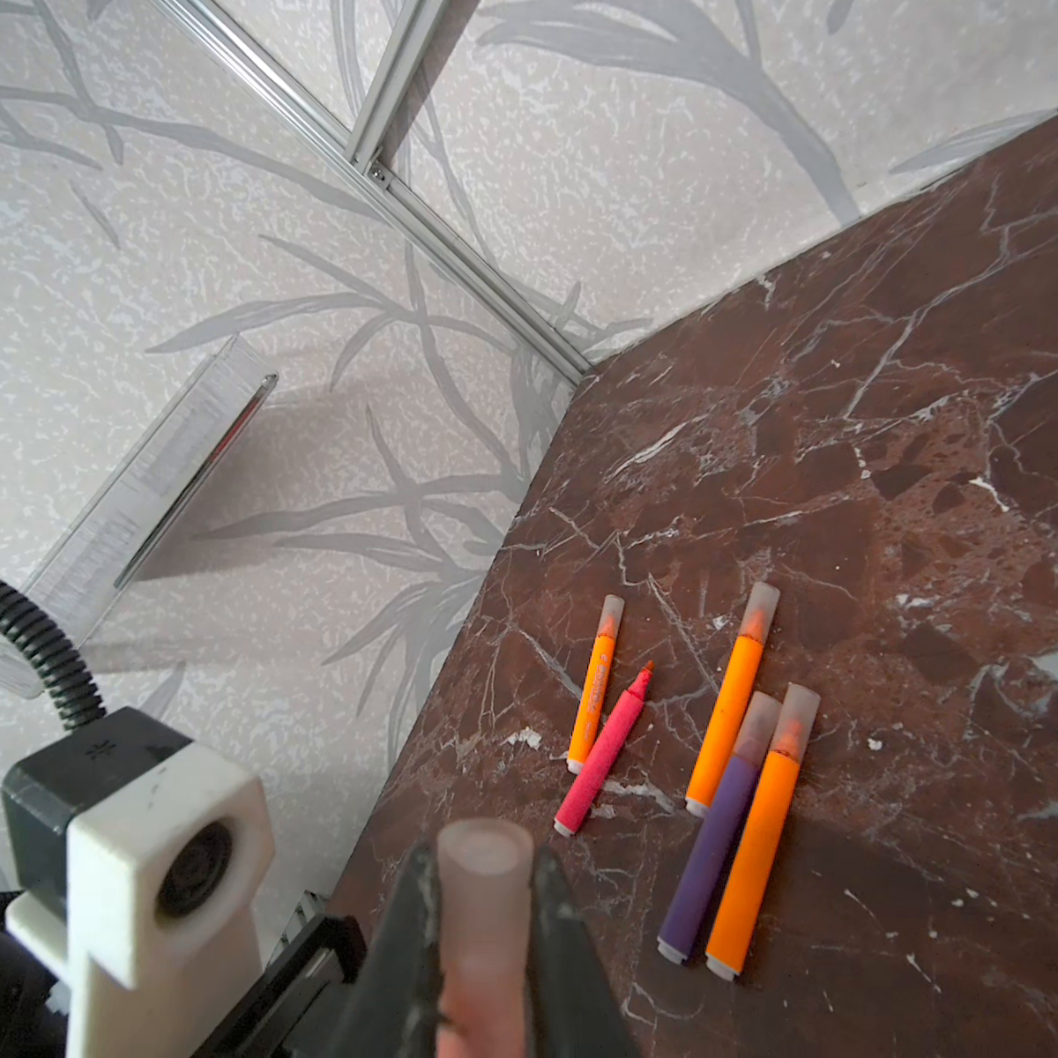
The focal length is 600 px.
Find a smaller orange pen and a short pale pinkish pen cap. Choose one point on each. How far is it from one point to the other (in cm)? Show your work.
Smaller orange pen: at (593, 696), depth ~ 43.8 cm
Short pale pinkish pen cap: at (763, 600), depth ~ 36.0 cm
Offset in the image plane ~ 11.5 cm
Depth offset = 43.8 - 36.0 = 7.8 cm
Distance = sqrt(offset in the image plane**2 + depth offset**2) = sqrt(11.5**2 + 7.8**2) = 13.9 cm
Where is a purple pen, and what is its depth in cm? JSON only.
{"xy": [687, 912], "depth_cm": 29.5}
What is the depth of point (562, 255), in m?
0.739
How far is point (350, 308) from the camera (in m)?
0.753
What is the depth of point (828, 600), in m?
0.337
